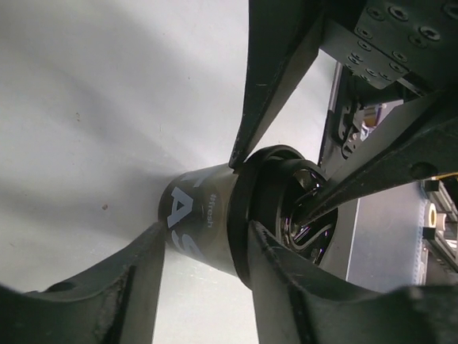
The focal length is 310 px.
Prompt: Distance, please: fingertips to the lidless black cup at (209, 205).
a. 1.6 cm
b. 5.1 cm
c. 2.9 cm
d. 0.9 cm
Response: c.

